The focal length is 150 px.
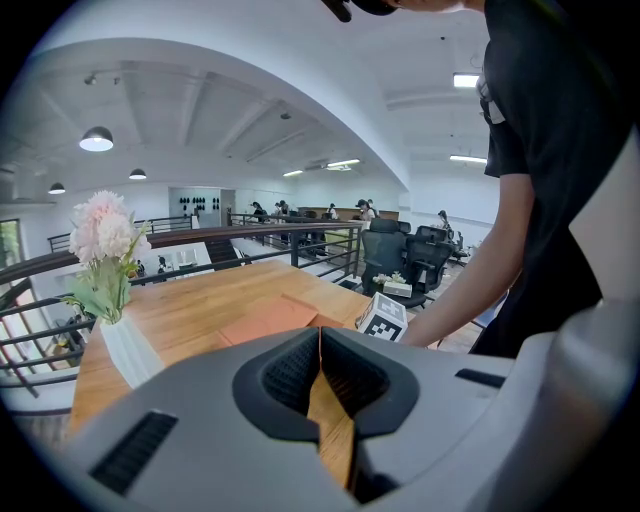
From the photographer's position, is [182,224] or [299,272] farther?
[182,224]

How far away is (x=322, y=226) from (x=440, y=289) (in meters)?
2.725

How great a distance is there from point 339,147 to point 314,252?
11.753 ft

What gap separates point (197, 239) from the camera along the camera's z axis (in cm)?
74.6

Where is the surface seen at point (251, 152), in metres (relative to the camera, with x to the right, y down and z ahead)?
(-2.631, -3.936, 4.871)

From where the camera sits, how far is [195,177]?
164.39 inches

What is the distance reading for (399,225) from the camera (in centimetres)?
200.8

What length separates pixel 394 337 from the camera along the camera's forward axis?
21.3 centimetres

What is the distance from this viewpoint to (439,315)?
0.218 m

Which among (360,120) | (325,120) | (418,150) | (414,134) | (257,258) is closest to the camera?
(257,258)

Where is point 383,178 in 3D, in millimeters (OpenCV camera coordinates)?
(2324, -2806, 4974)

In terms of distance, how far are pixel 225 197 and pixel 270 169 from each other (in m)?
2.122

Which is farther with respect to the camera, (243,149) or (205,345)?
(243,149)

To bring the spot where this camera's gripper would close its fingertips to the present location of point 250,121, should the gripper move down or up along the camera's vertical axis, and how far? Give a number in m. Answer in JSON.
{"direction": "up", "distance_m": 3.527}

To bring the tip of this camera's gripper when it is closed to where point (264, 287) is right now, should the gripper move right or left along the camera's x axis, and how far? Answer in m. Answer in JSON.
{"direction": "left", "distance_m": 0.270}

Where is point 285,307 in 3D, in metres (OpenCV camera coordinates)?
(-0.104, 0.159, 0.435)

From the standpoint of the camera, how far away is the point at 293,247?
1401mm

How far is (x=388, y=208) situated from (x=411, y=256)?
4058 mm

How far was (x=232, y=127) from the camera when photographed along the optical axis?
10.288 feet

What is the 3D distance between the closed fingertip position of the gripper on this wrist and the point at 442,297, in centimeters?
25.4

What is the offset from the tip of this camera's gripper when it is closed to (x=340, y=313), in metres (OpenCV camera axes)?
(0.070, 0.171, 0.443)

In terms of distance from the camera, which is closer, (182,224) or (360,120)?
(360,120)

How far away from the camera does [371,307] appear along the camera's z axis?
0.248 meters

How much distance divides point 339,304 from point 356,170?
19.102 ft

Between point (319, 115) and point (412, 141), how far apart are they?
148.86 inches

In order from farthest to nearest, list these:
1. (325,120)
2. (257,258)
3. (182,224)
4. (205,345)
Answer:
(182,224)
(325,120)
(257,258)
(205,345)

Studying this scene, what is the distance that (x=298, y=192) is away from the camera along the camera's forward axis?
5849mm
